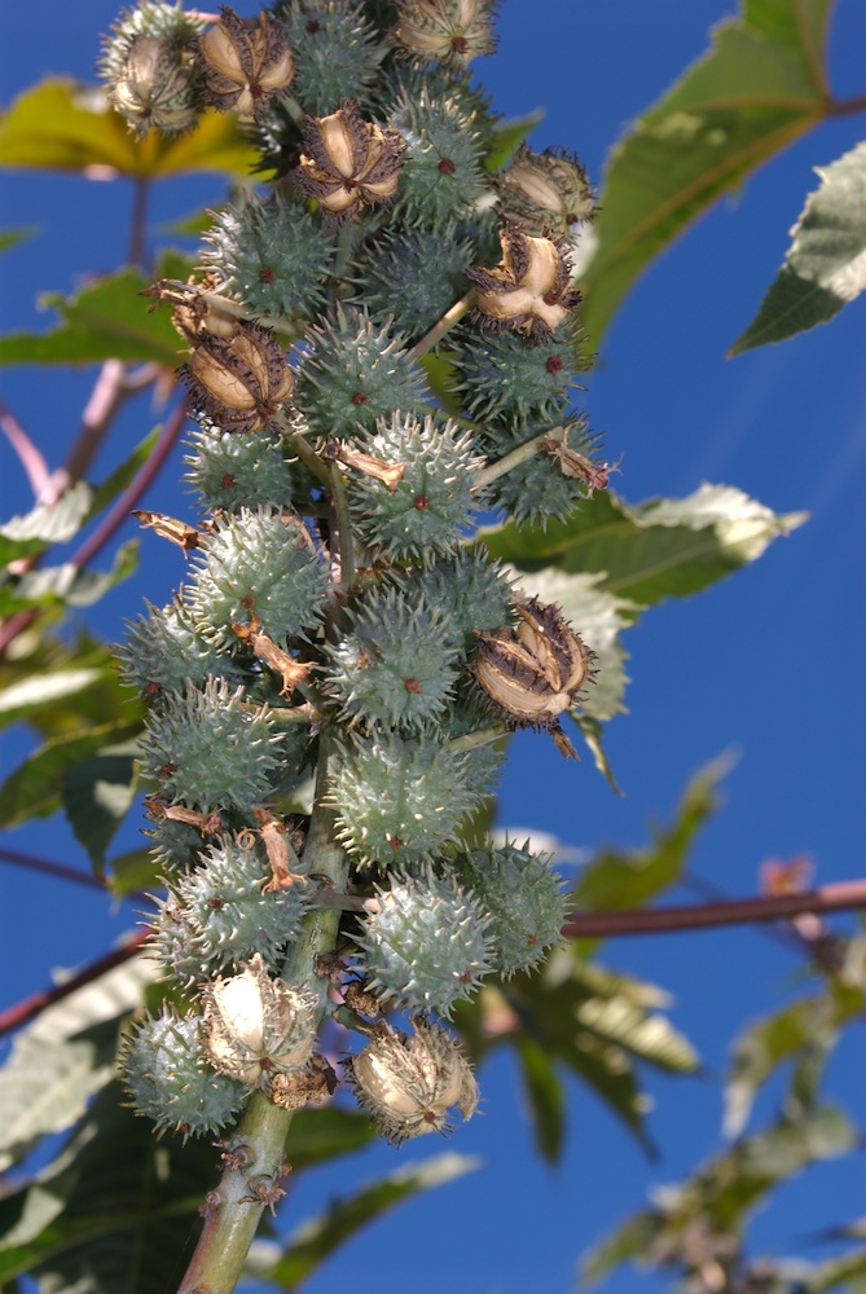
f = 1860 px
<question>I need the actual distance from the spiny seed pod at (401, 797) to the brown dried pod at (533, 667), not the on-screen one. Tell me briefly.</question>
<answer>1.2 in or so.</answer>
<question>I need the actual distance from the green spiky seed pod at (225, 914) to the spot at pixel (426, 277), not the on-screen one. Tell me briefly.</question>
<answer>4.4 in or so.</answer>
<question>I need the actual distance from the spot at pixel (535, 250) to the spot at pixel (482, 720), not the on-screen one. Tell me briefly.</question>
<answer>3.0 in or so.</answer>
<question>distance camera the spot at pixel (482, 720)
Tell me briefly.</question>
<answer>11.7 in from the camera.</answer>
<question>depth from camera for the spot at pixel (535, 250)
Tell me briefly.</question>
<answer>The camera is 11.7 in from the spot at pixel (535, 250).</answer>
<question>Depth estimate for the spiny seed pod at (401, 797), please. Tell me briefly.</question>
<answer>It's roughly 10.6 in from the lens.</answer>
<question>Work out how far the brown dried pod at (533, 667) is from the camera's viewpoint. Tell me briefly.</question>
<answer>Maybe 11.2 in.</answer>
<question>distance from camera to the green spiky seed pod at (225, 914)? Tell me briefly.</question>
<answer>Approximately 10.4 in.</answer>
